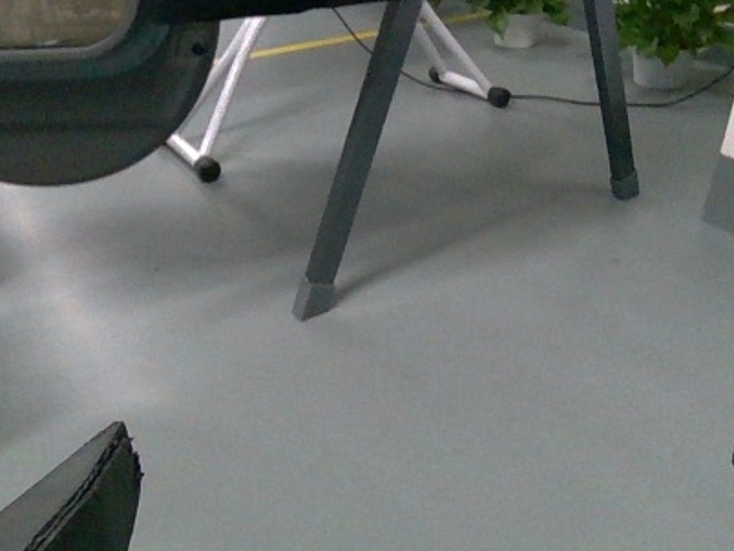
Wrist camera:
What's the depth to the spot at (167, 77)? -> 82.6 centimetres
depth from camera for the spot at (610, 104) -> 125.2 centimetres
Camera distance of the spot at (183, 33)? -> 79.8 centimetres
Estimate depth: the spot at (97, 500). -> 8.5 centimetres
